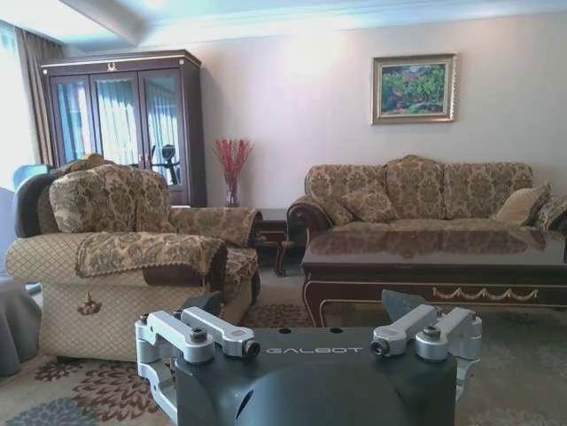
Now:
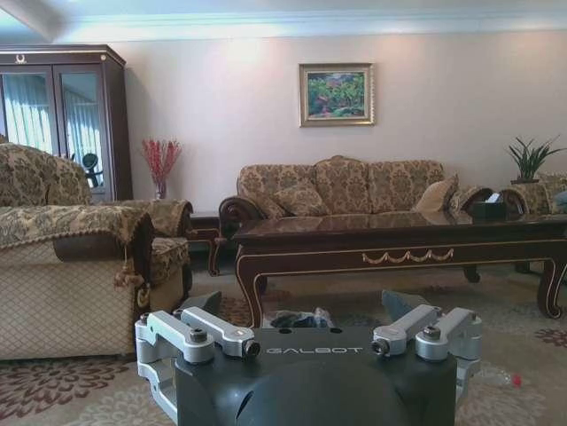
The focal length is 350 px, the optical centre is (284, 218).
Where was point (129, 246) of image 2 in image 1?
[207, 275]
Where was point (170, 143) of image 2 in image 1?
[241, 141]
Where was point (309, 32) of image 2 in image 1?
[386, 22]
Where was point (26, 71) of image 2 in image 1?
[116, 78]
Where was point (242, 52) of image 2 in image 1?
[314, 47]
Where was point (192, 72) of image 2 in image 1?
[264, 69]
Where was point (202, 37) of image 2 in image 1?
[274, 33]
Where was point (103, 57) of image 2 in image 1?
[181, 61]
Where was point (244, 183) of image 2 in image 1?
[312, 184]
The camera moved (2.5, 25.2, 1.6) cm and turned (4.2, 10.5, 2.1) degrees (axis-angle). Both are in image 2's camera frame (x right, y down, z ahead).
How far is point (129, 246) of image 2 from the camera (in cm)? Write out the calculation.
In image 1: (207, 275)
Lens distortion: small
Corrected for the turn = (207, 275) rotated by (-4.2, -10.5, -2.1) degrees = (137, 310)
Disparity in y = 310 - 246 = 64 px
Pixels from centre = 310 - 218 = 92 px
Depth = (focal length · move down - pixels from centre · move ahead) / disparity = (350 · 25.2 - 92 · 1.6) / 64 = (8820 - 147.2) / 64 = 8672.8 / 64 = 135.5 cm
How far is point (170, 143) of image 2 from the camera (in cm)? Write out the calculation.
In image 1: (241, 141)
Lens distortion: small
Corrected for the turn = (241, 141) rotated by (-4.2, -10.5, -2.1) degrees = (172, 168)
Disparity in y = 168 - 143 = 25 px
Pixels from centre = 168 - 218 = -50 px
Depth = (focal length · move down - pixels from centre · move ahead) / disparity = (350 · 25.2 - (-50) · 1.6) / 25 = (8820 - (-80)) / 25 = 8900 / 25 = 356.0 cm
